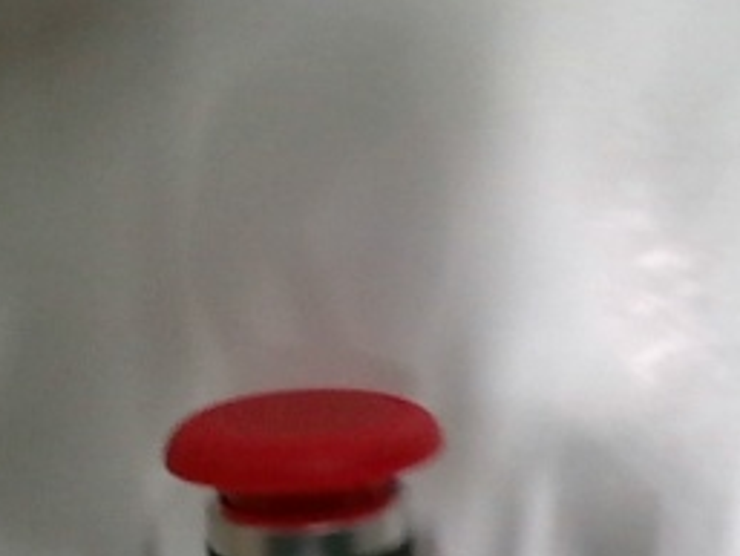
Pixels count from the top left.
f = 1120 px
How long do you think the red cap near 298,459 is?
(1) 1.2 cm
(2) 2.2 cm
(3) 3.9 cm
3

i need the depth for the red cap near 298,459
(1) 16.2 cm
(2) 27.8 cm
1

